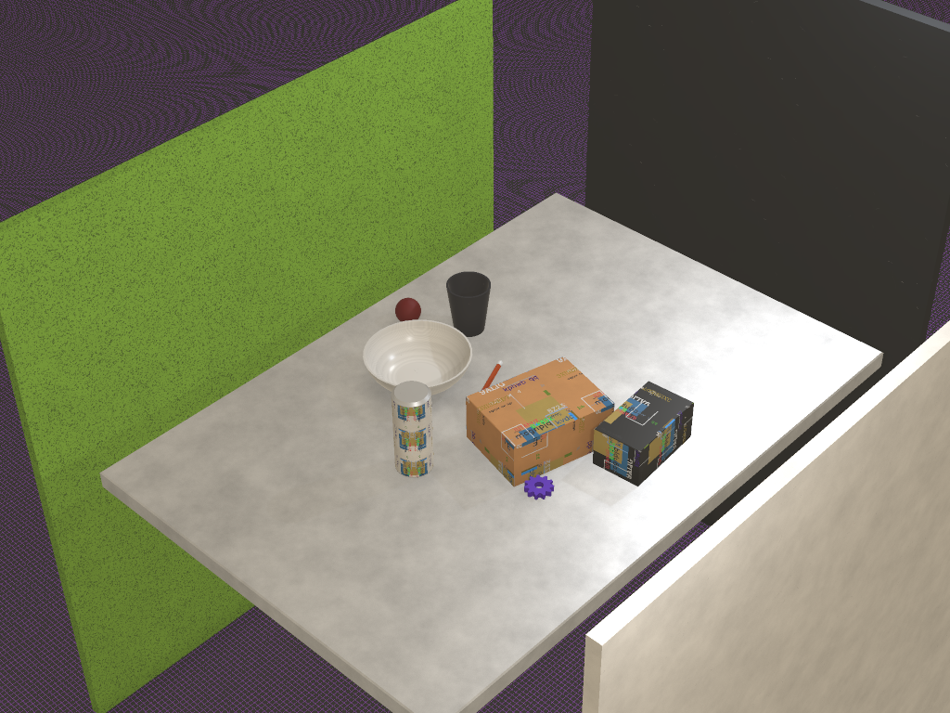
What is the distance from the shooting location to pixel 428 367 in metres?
2.354

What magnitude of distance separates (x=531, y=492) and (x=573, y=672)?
70.5 centimetres

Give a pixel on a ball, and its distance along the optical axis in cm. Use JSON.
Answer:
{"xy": [407, 309], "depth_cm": 241.5}

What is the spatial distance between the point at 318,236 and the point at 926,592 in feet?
3.523

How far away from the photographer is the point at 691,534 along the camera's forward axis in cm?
299.2

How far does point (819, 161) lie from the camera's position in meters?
2.411

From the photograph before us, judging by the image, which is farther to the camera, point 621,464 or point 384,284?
point 384,284

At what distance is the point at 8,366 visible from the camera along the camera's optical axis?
2.215 meters

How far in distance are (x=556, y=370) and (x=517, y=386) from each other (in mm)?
65

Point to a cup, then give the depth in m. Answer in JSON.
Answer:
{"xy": [468, 302], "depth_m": 2.363}

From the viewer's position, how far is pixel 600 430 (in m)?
2.150

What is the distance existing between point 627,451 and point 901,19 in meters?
0.704

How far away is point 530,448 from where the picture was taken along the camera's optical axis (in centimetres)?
213.2

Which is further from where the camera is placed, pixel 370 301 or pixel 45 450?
pixel 370 301

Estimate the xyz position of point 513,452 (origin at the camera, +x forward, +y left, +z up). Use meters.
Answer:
(2.120, -0.051, -0.127)

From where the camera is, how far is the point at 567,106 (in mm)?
4232

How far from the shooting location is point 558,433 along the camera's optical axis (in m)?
2.147

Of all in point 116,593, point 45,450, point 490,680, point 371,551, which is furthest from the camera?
point 116,593

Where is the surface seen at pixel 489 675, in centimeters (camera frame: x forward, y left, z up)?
(190.6, -1.7, -38.0)
